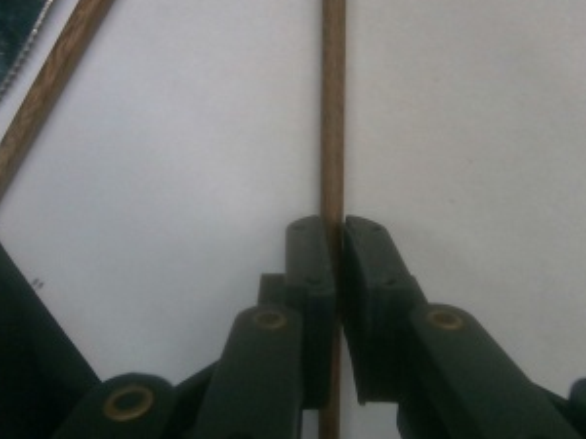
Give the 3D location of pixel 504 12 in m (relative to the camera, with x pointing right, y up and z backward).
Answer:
(0.058, 0.057, -0.115)

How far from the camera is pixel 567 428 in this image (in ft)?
0.152

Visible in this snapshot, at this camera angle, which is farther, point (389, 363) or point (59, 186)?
point (59, 186)

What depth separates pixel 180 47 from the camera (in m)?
0.117

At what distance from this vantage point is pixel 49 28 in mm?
118

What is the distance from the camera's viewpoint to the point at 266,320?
6.7cm

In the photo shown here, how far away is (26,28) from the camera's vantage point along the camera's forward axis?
0.117 metres

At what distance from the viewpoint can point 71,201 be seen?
116 mm

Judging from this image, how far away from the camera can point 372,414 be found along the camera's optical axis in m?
0.108

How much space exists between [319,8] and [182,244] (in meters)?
0.075

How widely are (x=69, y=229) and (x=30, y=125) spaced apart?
0.030 metres

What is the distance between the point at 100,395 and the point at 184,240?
0.206 feet

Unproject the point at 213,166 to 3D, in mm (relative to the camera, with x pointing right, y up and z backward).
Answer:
(-21, 14, -115)

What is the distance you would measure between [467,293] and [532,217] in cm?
2.7

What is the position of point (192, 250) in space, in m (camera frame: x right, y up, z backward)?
(-0.027, -0.008, -0.115)

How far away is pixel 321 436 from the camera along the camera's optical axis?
0.346 ft

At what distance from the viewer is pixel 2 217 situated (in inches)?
4.57

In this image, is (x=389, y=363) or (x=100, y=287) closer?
(x=389, y=363)

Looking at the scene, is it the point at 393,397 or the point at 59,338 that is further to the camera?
the point at 59,338

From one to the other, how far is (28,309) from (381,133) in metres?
0.106

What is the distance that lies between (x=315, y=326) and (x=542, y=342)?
0.247 ft
